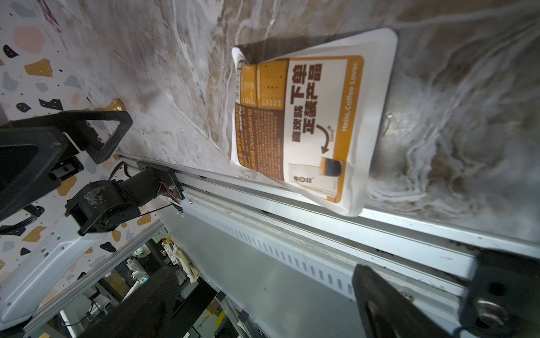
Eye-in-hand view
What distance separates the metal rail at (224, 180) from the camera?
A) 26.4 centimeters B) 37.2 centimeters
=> A
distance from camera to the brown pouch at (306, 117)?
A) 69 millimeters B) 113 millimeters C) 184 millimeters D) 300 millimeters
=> B
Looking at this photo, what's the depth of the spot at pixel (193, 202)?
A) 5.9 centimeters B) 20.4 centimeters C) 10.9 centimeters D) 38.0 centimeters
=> D
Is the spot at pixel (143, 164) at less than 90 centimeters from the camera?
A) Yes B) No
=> A
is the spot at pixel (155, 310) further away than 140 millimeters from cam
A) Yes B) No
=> B
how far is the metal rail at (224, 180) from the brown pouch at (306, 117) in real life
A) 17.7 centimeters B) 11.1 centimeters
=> A
